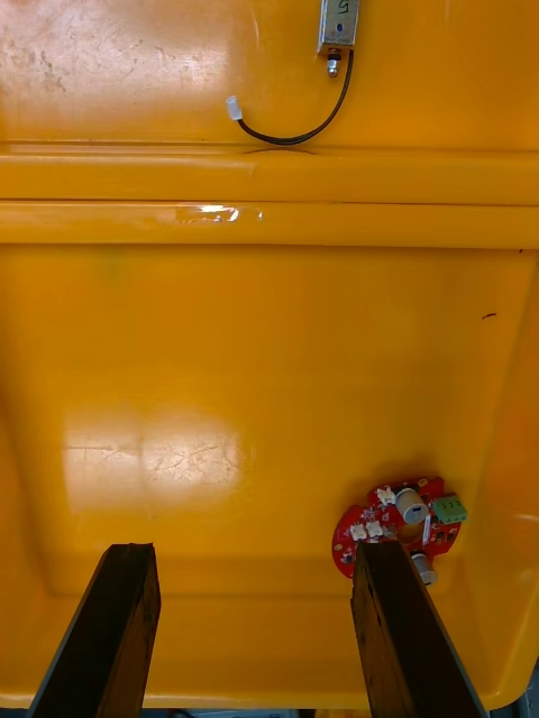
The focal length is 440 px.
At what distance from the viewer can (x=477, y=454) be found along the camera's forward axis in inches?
10.87

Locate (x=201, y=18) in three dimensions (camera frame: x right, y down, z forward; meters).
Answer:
(-0.025, -0.142, 0.188)

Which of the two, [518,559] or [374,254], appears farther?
[518,559]

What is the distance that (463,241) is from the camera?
0.530 ft

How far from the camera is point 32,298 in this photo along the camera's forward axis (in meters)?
0.24

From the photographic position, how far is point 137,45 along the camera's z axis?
0.631 feet

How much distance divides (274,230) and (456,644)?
1.017ft

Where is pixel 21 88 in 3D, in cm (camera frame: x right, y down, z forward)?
(-10.8, -11.9, 19.9)

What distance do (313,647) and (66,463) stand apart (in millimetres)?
208

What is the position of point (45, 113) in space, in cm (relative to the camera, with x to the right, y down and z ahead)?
(-9.9, -10.9, 20.3)

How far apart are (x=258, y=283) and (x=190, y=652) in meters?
0.26

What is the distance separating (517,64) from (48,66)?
0.686 feet

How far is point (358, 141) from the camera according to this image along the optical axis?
20.6 centimetres

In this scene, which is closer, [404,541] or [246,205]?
[246,205]

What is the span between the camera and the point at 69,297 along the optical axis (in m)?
0.24

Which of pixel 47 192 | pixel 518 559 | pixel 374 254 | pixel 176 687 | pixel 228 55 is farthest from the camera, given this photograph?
pixel 176 687

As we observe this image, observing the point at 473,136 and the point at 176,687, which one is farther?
the point at 176,687

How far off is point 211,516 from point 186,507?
0.02 metres

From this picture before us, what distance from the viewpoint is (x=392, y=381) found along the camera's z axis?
256 mm

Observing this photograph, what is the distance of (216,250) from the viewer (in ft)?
0.75

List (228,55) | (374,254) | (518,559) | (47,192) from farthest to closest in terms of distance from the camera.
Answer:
(518,559) > (374,254) > (228,55) > (47,192)

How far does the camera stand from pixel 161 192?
15.5 cm

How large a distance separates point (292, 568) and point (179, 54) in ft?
1.05
